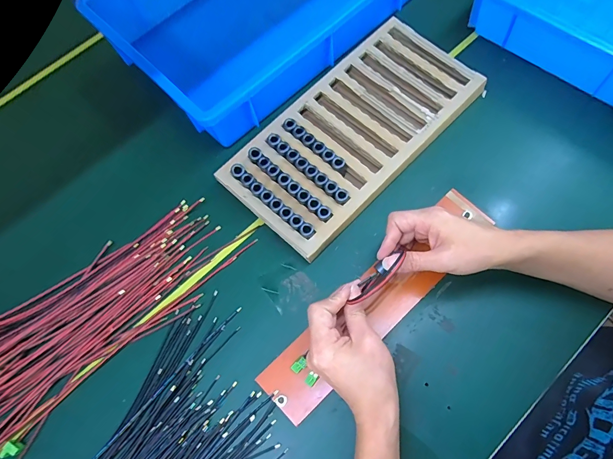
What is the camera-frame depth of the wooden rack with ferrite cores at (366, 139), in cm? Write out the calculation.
Edge pixels: (261, 219), (437, 46)
Real size across the line of sight: about 33.5 cm
Apparent size = sqrt((437 - 261)^2 + (219 - 46)^2) = 247 px
Focal length: about 350 px
Distance from the camera = focal length * real size / apparent size = 350 * 33.5 / 247 = 47.5 cm
